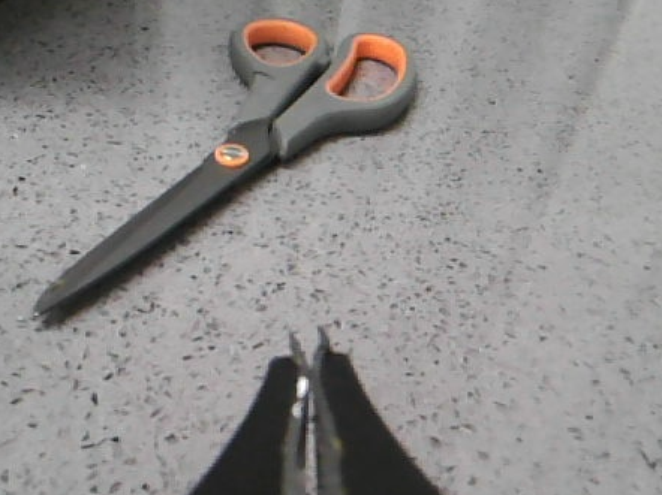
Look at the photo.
farther one between point (489, 400) and point (566, 94): point (566, 94)
farther one between point (527, 314) and point (619, 111): point (619, 111)
farther one between point (454, 35) and point (244, 231): point (454, 35)
